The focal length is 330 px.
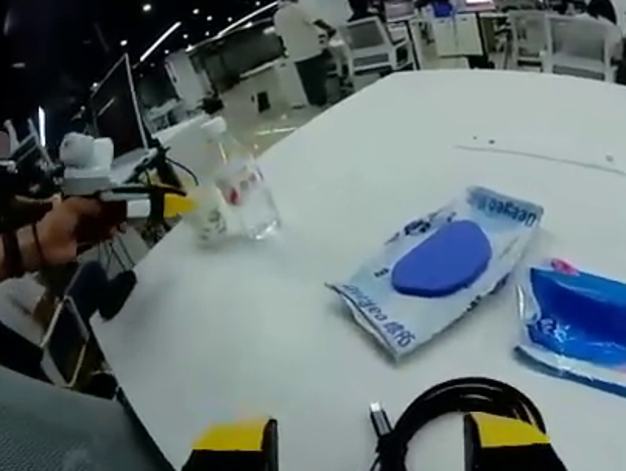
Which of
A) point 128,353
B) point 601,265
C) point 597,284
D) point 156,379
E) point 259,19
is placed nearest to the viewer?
point 597,284

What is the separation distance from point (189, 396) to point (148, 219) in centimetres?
21.6

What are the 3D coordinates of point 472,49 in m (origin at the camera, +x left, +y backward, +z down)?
(-1.996, -3.595, -2.638)

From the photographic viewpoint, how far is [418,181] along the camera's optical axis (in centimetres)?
43.5

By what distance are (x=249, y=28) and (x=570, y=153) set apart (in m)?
5.925

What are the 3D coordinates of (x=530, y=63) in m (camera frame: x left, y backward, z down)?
(-1.712, -2.064, -1.554)

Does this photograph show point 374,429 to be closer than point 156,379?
Yes

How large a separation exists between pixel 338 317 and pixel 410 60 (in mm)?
3290

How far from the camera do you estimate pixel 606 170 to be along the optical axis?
0.315 m

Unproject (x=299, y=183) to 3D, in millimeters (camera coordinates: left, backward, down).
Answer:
(24, -561, -89)

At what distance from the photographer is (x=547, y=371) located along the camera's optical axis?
177mm

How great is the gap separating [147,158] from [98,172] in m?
0.352

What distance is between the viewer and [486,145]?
456 mm

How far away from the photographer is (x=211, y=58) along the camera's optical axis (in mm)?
5173

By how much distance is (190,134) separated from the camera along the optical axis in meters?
1.891

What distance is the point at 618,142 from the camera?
0.355 meters

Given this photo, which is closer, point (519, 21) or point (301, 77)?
point (519, 21)

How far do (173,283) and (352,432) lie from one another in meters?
0.363

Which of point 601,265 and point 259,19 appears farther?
point 259,19

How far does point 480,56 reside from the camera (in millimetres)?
3130

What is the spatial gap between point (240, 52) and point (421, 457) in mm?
6162

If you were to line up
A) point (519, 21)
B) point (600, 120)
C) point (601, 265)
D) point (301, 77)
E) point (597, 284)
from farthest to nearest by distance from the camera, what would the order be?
1. point (301, 77)
2. point (519, 21)
3. point (600, 120)
4. point (601, 265)
5. point (597, 284)

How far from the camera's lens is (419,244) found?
1.053ft
